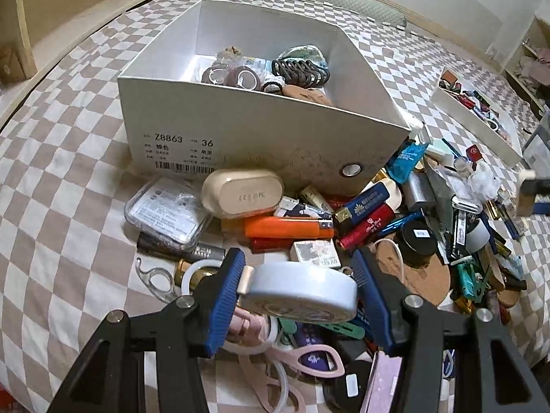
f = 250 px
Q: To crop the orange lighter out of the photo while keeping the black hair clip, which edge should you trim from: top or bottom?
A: Bottom
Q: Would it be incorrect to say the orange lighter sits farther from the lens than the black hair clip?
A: Yes
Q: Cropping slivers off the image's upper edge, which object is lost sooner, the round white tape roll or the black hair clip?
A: The black hair clip
